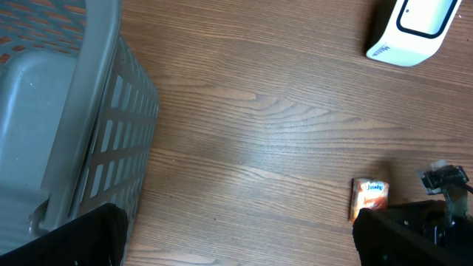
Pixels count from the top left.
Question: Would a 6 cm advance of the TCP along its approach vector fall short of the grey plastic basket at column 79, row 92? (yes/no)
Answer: No.

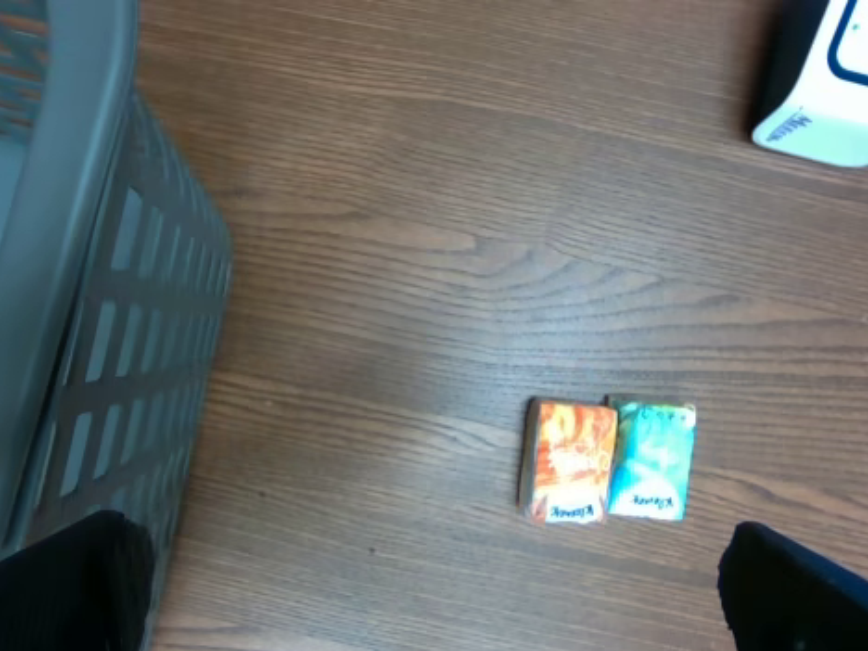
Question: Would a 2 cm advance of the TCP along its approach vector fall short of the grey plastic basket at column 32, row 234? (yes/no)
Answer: Yes.

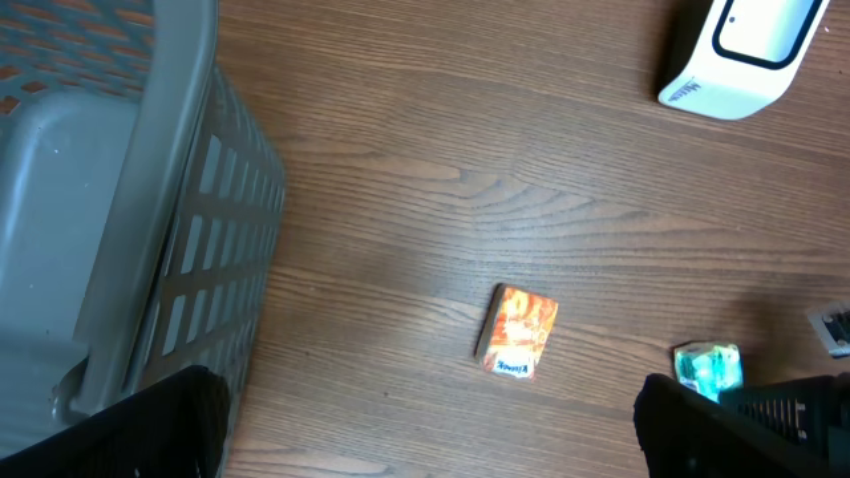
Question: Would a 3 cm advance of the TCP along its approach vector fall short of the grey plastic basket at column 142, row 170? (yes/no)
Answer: Yes.

